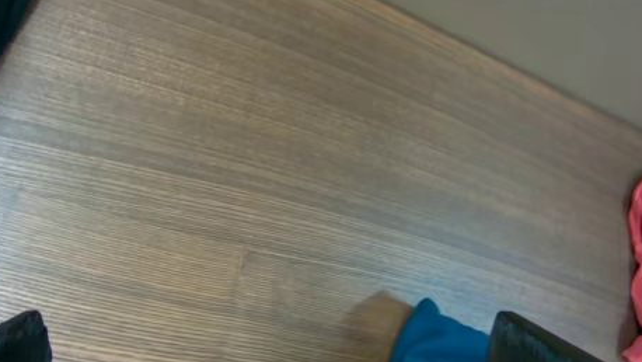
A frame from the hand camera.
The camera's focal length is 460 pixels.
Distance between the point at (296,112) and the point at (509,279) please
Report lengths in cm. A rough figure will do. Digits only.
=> 27
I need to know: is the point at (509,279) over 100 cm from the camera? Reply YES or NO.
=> NO.
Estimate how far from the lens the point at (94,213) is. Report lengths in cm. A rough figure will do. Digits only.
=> 31
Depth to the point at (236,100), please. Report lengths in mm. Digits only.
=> 377
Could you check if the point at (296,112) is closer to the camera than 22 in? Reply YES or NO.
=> YES.
